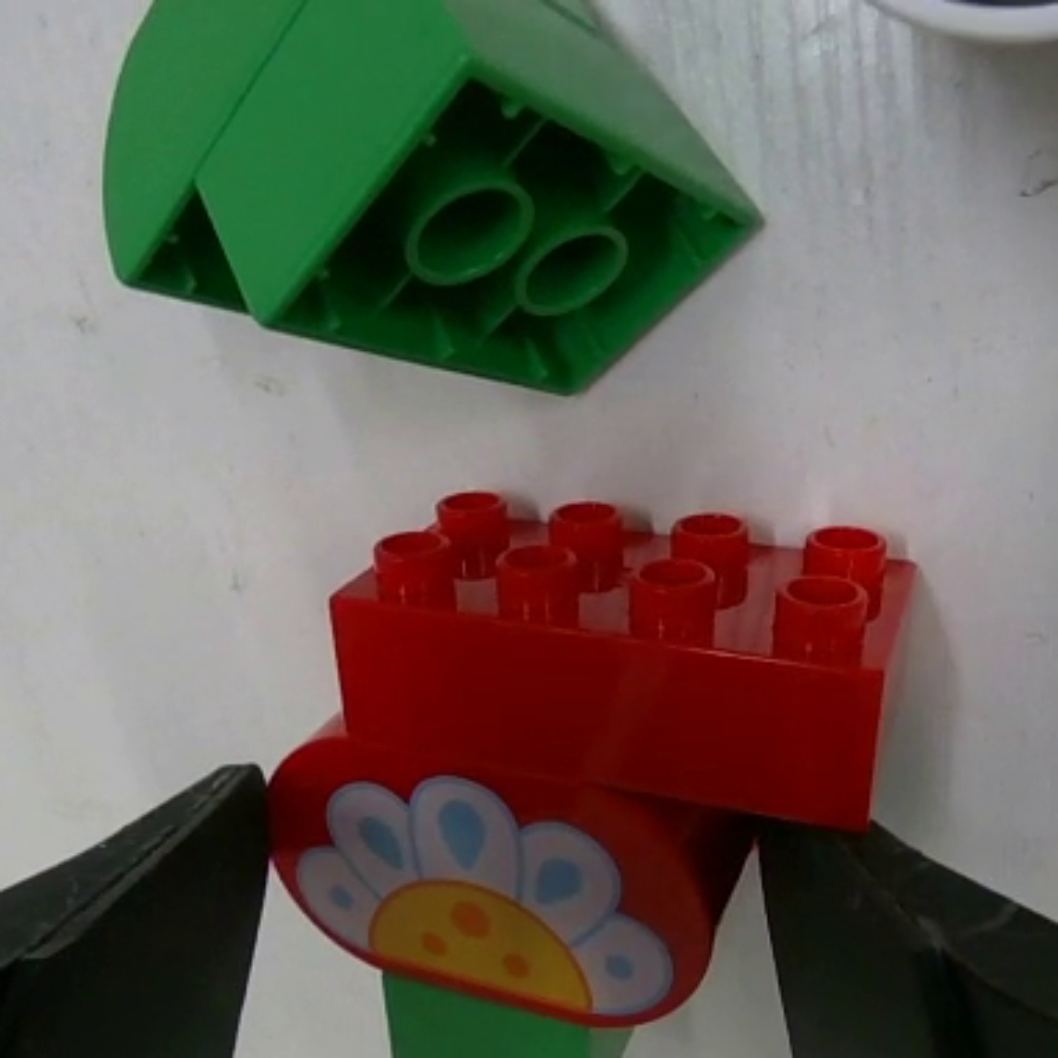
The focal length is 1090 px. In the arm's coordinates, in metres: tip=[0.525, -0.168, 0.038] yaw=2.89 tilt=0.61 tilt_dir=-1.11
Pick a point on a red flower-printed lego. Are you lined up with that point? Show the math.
Red flower-printed lego: at (491, 882)
Spot straight below the gripper: (511, 792)
Offset right in the picture: about 0.008 m
Offset up in the picture: about 0.003 m
Picture right, in the arm's axes = (cos(yaw), sin(yaw)) = (cos(2.89), sin(2.89)) = (-0.969, 0.249)
Picture up, in the arm's axes = (-sin(yaw), cos(yaw)) = (-0.249, -0.969)
Move = offset right * picture right + offset up * picture up = 0.008 * (-0.969, 0.249) + 0.003 * (-0.249, -0.969) = (-0.008, -0.001) m
Target = tip + move = (0.525, -0.168) + (-0.008, -0.001) = (0.517, -0.169) m
Distance to move = sqrt((-0.008)^2 + (-0.001)^2) = 0.008 m
Lined up (within 0.02 m)? 0.008 < 0.02, so yes
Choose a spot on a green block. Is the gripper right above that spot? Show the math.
Green block: at (505, 1053)
Spot straight below the gripper: (511, 792)
Offset right in the picture: about 0.008 m
Offset up in the picture: about -0.027 m
Picture right, in the arm's axes = (cos(yaw), sin(yaw)) = (cos(2.89), sin(2.89)) = (-0.969, 0.249)
Picture up, in the arm's axes = (-sin(yaw), cos(yaw)) = (-0.249, -0.969)
Move = offset right * picture right + offset up * picture up = 0.008 * (-0.969, 0.249) + (-0.027) * (-0.249, -0.969) = (-0.001, 0.028) m
Target = tip + move = (0.525, -0.168) + (-0.001, 0.028) = (0.524, -0.140) m
Distance to move = sqrt((-0.001)^2 + 0.028^2) = 0.028 m
Lined up (within 0.02 m)? 0.028 >= 0.02, so no
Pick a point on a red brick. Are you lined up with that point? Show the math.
Red brick: at (630, 674)
Spot straight below the gripper: (511, 792)
Offset right in the picture: about 0.025 m
Offset up in the picture: about 0.033 m
Picture right, in the arm's axes = (cos(yaw), sin(yaw)) = (cos(2.89), sin(2.89)) = (-0.969, 0.249)
Picture up, in the arm's axes = (-sin(yaw), cos(yaw)) = (-0.249, -0.969)
Move = offset right * picture right + offset up * picture up = 0.025 * (-0.969, 0.249) + 0.033 * (-0.249, -0.969) = (-0.032, -0.026) m
Target = tip + move = (0.525, -0.168) + (-0.032, -0.026) = (0.493, -0.194) m
Distance to move = sqrt((-0.032)^2 + (-0.026)^2) = 0.041 m
Lined up (within 0.02 m)? 0.041 >= 0.02, so no
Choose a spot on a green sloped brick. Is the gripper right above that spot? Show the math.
Green sloped brick: at (422, 175)
Spot straight below the gripper: (511, 792)
Offset right in the picture: about 0.005 m (measured in the arm's xy plane; from this camera angle, the point appears left of the landing spot)
Offset up in the picture: about 0.078 m
Picture right, in the arm's axes = (cos(yaw), sin(yaw)) = (cos(2.89), sin(2.89)) = (-0.969, 0.249)
Picture up, in the arm's axes = (-sin(yaw), cos(yaw)) = (-0.249, -0.969)
Move = offset right * picture right + offset up * picture up = 0.005 * (-0.969, 0.249) + 0.078 * (-0.249, -0.969) = (-0.024, -0.074) m
Target = tip + move = (0.525, -0.168) + (-0.024, -0.074) = (0.501, -0.242) m
Distance to move = sqrt((-0.024)^2 + (-0.074)^2) = 0.078 m
Lined up (within 0.02 m)? 0.078 >= 0.02, so no
